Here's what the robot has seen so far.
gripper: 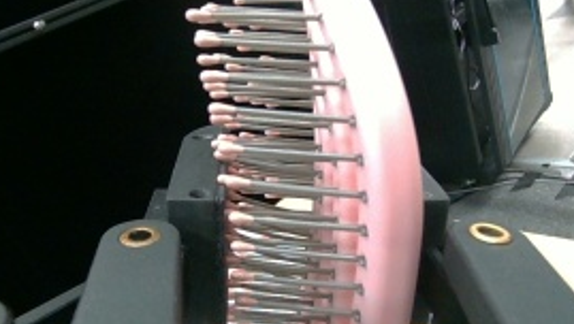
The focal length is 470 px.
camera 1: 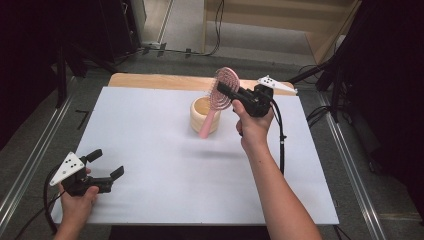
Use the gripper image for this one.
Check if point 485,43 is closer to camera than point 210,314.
No.

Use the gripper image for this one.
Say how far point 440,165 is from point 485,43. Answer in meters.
About 0.43m.

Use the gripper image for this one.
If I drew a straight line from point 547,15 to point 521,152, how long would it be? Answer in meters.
About 1.83m.

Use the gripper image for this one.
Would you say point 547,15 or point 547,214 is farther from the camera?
Point 547,15.

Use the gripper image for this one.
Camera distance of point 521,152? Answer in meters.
About 1.86m.

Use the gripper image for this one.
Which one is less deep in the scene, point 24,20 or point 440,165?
Point 24,20.

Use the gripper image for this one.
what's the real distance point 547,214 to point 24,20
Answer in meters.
About 1.57m.

